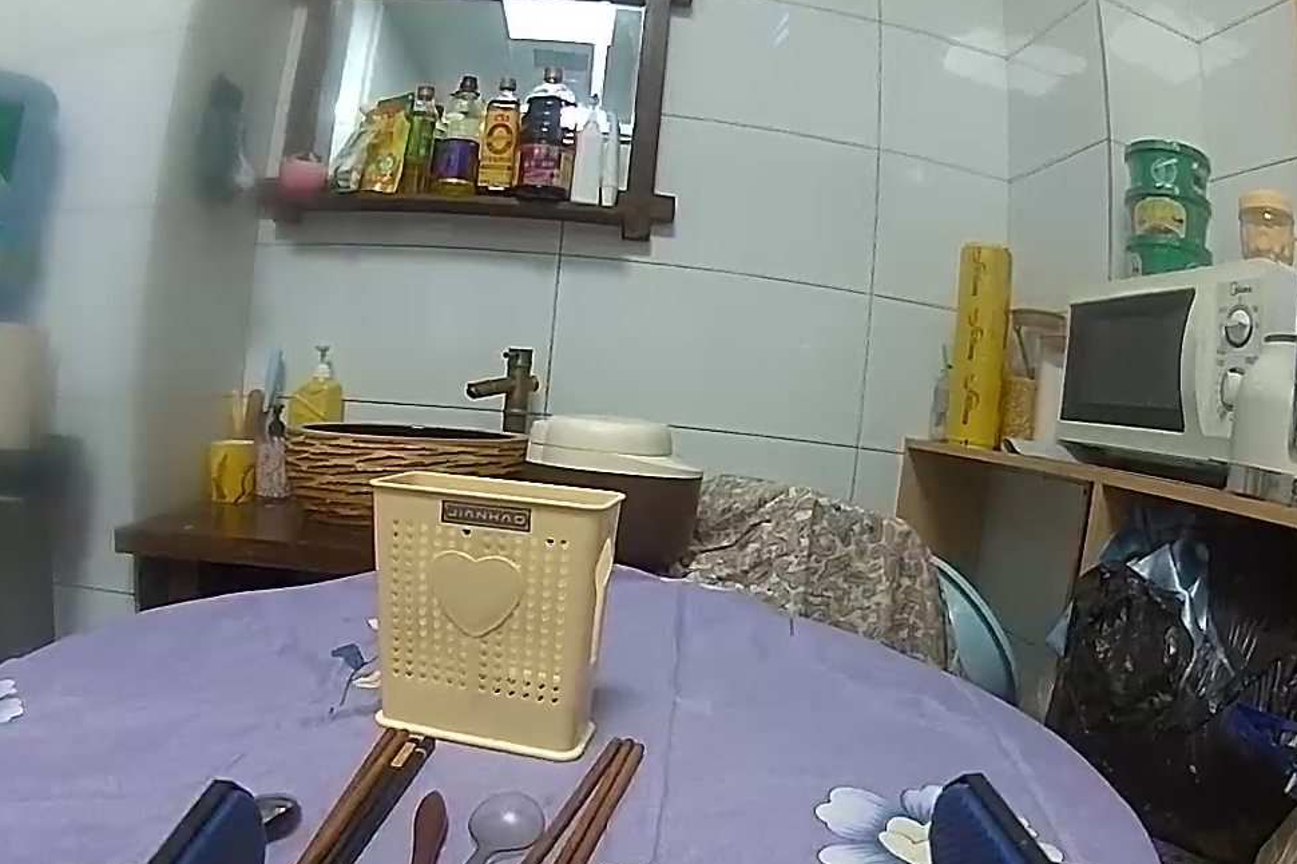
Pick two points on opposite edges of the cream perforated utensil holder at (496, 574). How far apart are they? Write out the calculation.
Actual size ~ 13.4 cm
Edge pixels: (378, 603), (599, 626)
Apparent size = sqrt((599 - 378)**2 + (626 - 603)**2) = 222 px
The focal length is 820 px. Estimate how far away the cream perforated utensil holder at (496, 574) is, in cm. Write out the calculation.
Depth = focal length * actual size / apparent size = 820 * 13.4 / 222 = 49.5 cm
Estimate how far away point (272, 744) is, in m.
0.45
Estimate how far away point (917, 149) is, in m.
1.41
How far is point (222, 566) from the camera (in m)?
1.11
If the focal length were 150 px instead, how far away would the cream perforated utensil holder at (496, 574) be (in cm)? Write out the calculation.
Depth = focal length * actual size / apparent size = 150 * 13.4 / 222 = 9.1 cm
